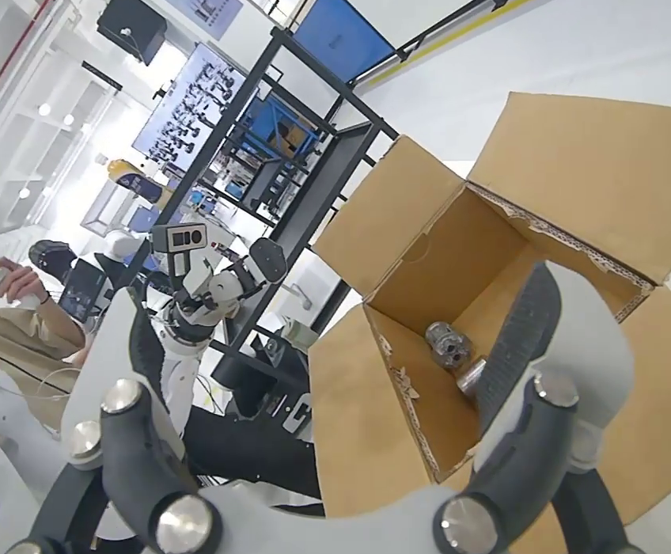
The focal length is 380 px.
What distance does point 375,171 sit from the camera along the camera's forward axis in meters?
0.574

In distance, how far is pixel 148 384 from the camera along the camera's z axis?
8.9 centimetres

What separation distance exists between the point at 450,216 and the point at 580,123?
215 mm

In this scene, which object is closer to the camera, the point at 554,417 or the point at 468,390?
the point at 554,417

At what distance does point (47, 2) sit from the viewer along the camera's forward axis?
442.5 centimetres

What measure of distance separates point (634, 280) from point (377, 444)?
0.283m

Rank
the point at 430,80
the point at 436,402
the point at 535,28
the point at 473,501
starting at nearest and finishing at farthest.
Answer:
the point at 473,501 < the point at 436,402 < the point at 535,28 < the point at 430,80

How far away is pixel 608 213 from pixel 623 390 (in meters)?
0.289

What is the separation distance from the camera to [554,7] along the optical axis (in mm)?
1983

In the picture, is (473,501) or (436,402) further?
(436,402)

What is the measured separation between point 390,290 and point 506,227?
19.8 cm

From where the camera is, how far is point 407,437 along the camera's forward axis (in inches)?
15.04

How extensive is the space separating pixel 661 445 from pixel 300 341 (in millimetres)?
1129

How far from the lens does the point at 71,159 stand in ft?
17.072

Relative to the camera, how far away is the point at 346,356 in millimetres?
540

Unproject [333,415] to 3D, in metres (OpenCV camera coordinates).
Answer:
(-0.003, 0.175, 0.489)

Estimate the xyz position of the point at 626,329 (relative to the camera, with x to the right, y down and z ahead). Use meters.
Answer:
(0.201, 0.039, 0.257)

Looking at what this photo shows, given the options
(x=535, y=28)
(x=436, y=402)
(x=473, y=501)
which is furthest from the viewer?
(x=535, y=28)

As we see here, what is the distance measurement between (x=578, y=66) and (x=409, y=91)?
1.772 metres

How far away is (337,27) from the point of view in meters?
3.713

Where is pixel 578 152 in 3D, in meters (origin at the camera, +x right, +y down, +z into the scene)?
(0.232, -0.115, 0.345)

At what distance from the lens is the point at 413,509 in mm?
66
